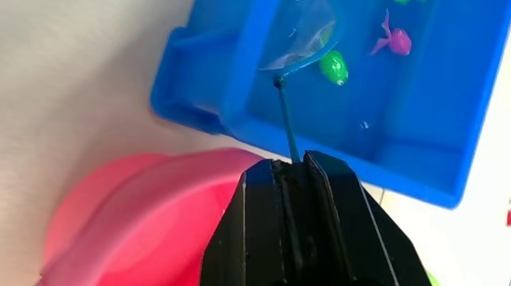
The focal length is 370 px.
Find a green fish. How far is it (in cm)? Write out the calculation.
Position in the image: (334, 68)
Edge pixels: (323, 74), (345, 63)
Apparent size = √((345 - 323)² + (74 - 63)²) = 25 px
True size ≈ 1.6 cm
Distance from the camera = focal length × true size / apparent size = 370 × 1.6 / 25 = 23.7 cm
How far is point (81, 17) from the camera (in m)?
0.17
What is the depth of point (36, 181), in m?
0.16
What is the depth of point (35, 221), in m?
0.17
